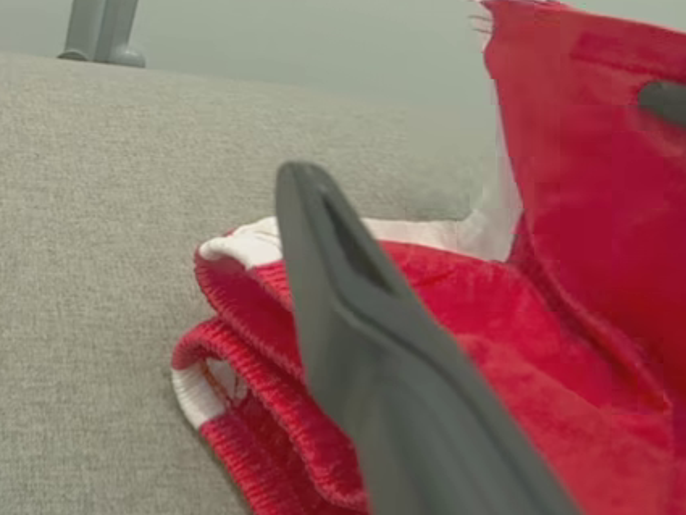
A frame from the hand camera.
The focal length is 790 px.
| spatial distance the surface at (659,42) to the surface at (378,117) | 25 cm |
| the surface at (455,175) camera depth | 47 cm |
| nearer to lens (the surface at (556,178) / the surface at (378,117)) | the surface at (556,178) |
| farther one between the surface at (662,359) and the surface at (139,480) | the surface at (662,359) |
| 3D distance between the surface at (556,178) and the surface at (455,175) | 16 cm |
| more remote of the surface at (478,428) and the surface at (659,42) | the surface at (659,42) |
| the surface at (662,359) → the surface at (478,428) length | 26 cm |
